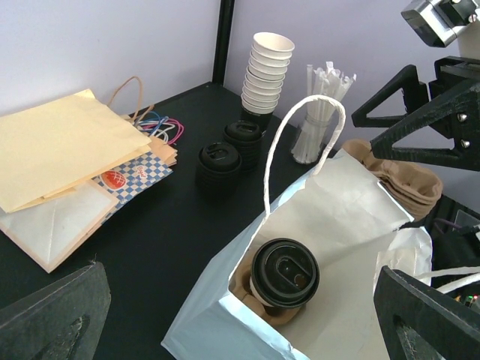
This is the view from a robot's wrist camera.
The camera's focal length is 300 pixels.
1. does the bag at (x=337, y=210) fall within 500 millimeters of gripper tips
Yes.
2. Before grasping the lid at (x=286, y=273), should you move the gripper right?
Yes.
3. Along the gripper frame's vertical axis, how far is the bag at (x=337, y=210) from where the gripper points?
117 millimeters down.
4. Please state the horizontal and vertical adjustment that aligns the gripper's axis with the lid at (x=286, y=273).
53 millimeters right, 191 millimeters down.
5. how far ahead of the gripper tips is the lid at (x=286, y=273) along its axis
213 millimeters.
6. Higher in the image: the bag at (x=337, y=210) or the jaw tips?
The bag at (x=337, y=210).
